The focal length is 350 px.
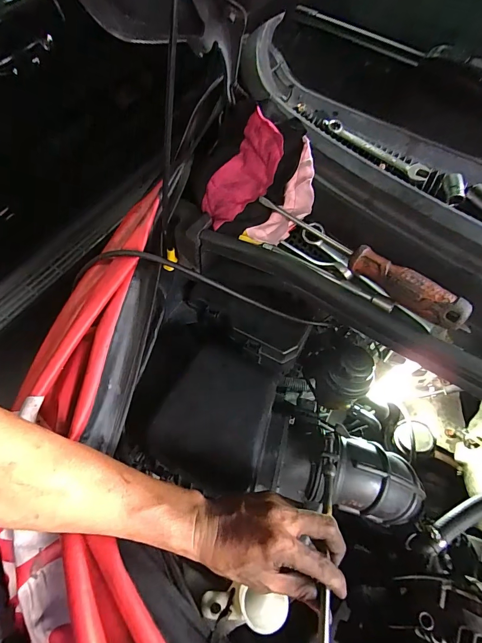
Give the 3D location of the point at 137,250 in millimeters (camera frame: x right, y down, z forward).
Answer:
(-127, -87, 429)

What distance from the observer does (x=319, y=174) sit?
36.1 centimetres

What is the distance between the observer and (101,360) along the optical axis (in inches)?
15.66

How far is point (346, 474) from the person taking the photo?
1.415 feet

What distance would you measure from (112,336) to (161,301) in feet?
0.313

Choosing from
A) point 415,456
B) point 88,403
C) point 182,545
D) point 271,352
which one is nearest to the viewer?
point 182,545

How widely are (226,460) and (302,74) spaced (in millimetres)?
518

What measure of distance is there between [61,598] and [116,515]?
0.468ft

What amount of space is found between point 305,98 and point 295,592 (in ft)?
1.792

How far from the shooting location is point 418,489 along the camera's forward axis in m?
0.452

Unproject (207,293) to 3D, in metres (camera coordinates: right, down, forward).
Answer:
(-0.055, -0.046, 0.583)

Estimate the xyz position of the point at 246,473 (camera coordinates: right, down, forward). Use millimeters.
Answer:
(7, 179, 411)

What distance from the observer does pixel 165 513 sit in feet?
1.063

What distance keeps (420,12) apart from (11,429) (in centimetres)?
64.9

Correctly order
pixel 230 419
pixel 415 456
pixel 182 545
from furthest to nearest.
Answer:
1. pixel 415 456
2. pixel 230 419
3. pixel 182 545

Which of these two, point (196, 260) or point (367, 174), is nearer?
point (367, 174)

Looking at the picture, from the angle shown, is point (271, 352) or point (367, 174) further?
point (271, 352)

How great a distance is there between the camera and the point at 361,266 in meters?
0.325

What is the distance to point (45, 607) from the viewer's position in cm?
35.7

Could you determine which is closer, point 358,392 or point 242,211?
point 242,211

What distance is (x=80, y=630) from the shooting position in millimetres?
294

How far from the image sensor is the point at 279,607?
0.363 metres

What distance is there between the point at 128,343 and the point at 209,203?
19.7 centimetres
